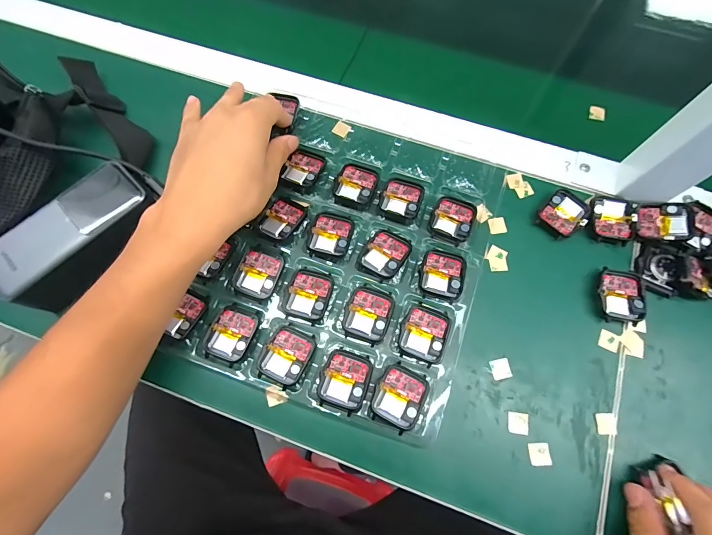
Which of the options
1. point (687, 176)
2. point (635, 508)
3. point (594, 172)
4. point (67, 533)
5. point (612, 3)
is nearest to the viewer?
point (635, 508)

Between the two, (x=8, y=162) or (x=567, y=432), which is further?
(x=8, y=162)

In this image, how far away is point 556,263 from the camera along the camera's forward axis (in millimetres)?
324

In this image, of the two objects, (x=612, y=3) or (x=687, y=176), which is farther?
(x=612, y=3)

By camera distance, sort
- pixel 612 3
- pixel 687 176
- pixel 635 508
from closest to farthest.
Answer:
1. pixel 635 508
2. pixel 687 176
3. pixel 612 3

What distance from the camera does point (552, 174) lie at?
1.173ft

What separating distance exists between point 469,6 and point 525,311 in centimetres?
104.2

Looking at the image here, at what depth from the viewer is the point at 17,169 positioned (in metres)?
0.321

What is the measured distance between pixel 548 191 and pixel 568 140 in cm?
56.8

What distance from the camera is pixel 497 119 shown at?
1.157 metres

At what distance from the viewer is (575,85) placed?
0.718m

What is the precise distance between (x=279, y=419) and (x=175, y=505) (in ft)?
0.737

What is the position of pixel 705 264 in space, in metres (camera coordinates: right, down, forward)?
(0.302, -0.002, 0.312)

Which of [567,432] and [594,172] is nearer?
[567,432]

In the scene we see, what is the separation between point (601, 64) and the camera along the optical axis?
2.150ft

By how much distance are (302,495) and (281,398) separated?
55.9 centimetres

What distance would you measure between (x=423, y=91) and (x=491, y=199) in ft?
3.240

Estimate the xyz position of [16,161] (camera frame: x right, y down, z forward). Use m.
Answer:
(-0.301, -0.094, 0.320)

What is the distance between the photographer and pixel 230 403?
0.297 metres

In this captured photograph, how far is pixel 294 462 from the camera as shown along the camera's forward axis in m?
0.838

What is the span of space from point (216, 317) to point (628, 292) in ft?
1.165

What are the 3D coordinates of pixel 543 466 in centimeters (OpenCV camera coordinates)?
(14.4, 15.2, 27.7)

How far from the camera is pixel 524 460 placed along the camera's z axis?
0.914ft
